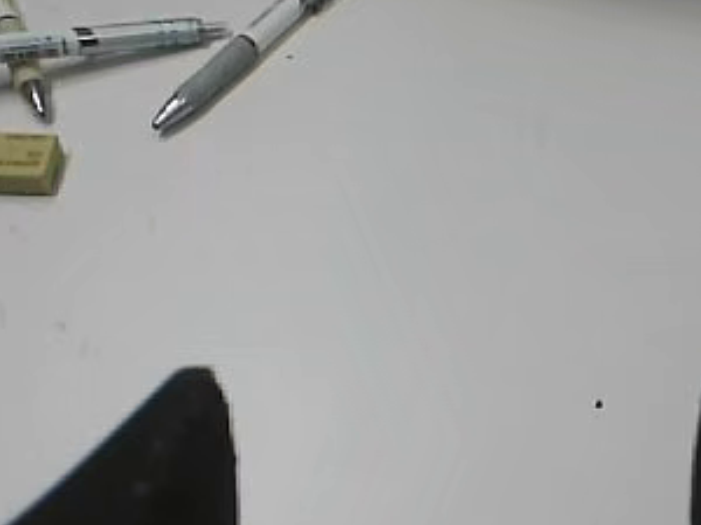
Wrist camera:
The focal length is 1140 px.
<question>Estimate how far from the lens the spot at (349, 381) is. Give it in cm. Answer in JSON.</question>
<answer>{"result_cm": 38.2}</answer>
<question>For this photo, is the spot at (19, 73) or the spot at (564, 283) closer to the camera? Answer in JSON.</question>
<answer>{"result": "spot at (564, 283)"}</answer>
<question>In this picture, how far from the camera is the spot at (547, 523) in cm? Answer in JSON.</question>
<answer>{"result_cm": 34.8}</answer>
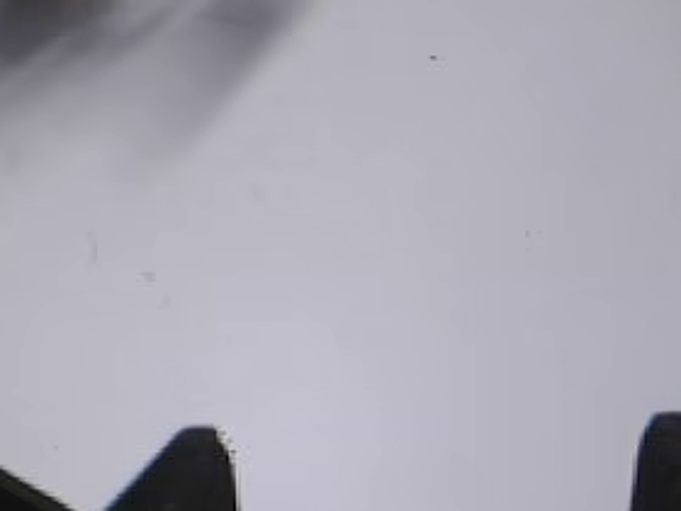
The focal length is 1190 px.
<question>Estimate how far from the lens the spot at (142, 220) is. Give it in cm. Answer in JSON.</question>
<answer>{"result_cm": 42.1}</answer>
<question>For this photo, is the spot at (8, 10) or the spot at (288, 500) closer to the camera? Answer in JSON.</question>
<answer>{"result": "spot at (288, 500)"}</answer>
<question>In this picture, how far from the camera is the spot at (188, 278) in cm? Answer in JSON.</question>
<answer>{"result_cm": 40.7}</answer>
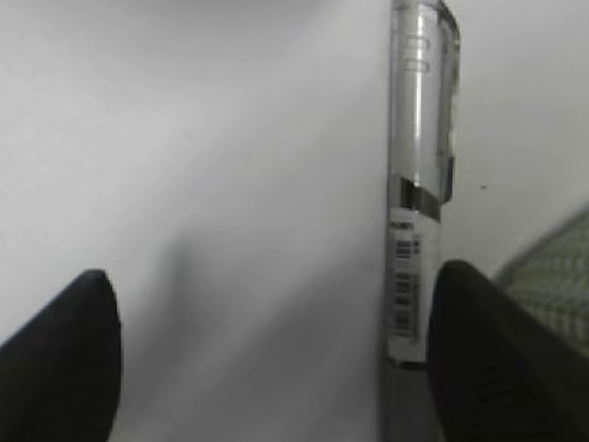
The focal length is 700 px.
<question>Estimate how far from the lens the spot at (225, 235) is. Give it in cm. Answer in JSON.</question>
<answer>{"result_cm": 15.0}</answer>
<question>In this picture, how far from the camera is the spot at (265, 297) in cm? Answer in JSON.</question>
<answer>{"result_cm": 15.2}</answer>
